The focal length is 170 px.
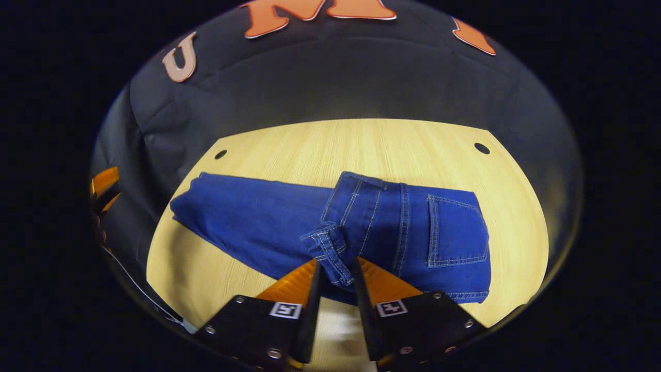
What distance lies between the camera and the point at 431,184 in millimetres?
249

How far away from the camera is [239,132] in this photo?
51.7 centimetres

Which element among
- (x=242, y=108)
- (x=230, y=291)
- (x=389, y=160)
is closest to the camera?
(x=230, y=291)

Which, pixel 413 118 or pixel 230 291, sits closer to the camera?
pixel 230 291

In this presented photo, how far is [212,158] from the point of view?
436 mm

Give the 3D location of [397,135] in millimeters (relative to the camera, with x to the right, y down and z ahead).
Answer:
(154, -144, 348)

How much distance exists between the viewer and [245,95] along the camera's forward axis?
0.37 metres

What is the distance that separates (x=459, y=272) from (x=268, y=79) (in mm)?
571

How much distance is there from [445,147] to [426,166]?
10.3 cm

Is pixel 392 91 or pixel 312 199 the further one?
pixel 392 91

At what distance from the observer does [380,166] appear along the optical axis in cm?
29.4

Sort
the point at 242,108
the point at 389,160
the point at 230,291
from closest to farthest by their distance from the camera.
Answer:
the point at 230,291, the point at 389,160, the point at 242,108

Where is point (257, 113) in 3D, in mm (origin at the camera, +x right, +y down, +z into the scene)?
(-236, -277, 442)

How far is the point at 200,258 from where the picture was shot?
0.20 m

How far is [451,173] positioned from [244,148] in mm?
525

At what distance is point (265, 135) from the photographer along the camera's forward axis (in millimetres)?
450

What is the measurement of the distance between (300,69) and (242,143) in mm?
305

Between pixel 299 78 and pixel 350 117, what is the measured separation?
19.2 cm

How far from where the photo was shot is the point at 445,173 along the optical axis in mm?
257

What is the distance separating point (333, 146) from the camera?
35.2 centimetres

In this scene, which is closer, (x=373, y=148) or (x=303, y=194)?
(x=303, y=194)

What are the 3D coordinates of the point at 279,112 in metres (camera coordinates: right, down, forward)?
(-0.160, -0.268, 0.435)

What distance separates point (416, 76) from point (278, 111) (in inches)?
15.92
